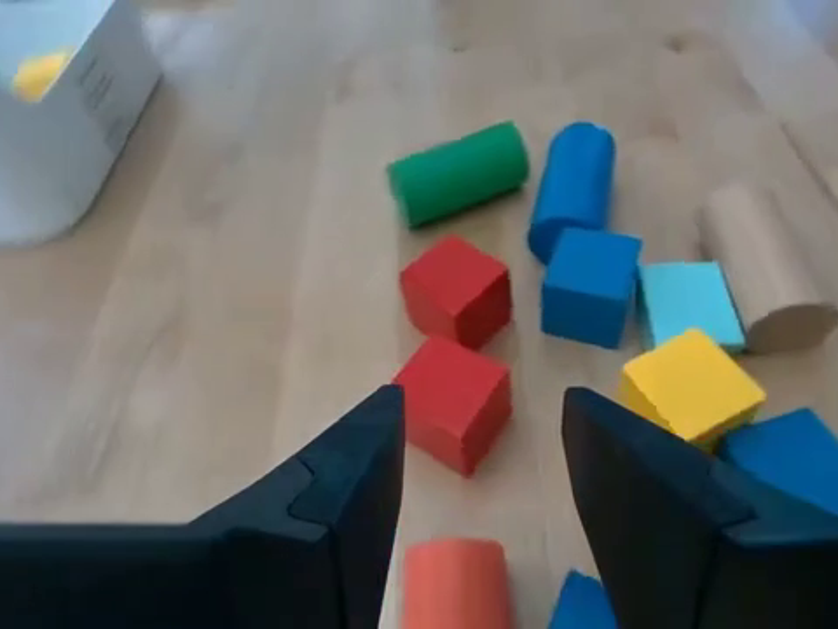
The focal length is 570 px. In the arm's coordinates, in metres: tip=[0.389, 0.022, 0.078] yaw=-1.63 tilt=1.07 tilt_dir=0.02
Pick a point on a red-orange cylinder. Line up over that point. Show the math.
Red-orange cylinder: pixel (454, 586)
Spot straight below the gripper: (512, 561)
Offset right in the image ≈ -0.015 m
Offset up in the image ≈ -0.014 m
Image right, in the arm's axes = (cos(yaw), sin(yaw)) = (cos(-1.63), sin(-1.63)) = (-0.059, -0.998)
Image up, in the arm's axes = (-sin(yaw), cos(yaw)) = (0.998, -0.059)
Move = offset right × image right + offset up × image up = -0.015 × (-0.059, -0.998) + (-0.014) × (0.998, -0.059) = (-0.013, 0.016) m
New position = tip + move = (0.389, 0.022) + (-0.013, 0.016) = (0.376, 0.038) m
Length of the move = √((-0.013)² + 0.016²) = 0.021 m
Lined up already (within 0.02 m)? 0.021 ≥ 0.02, so no
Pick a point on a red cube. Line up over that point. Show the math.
Red cube: pixel (451, 402)
Spot straight below the gripper: (512, 561)
Offset right in the image ≈ -0.014 m
Offset up in the image ≈ 0.038 m
Image right, in the arm's axes = (cos(yaw), sin(yaw)) = (cos(-1.63), sin(-1.63)) = (-0.059, -0.998)
Image up, in the arm's axes = (-sin(yaw), cos(yaw)) = (0.998, -0.059)
Move = offset right × image right + offset up × image up = -0.014 × (-0.059, -0.998) + 0.038 × (0.998, -0.059) = (0.039, 0.012) m
New position = tip + move = (0.389, 0.022) + (0.039, 0.012) = (0.428, 0.034) m
Length of the move = √(0.039² + 0.012²) = 0.041 m
Lined up already (within 0.02 m)? 0.041 ≥ 0.02, so no
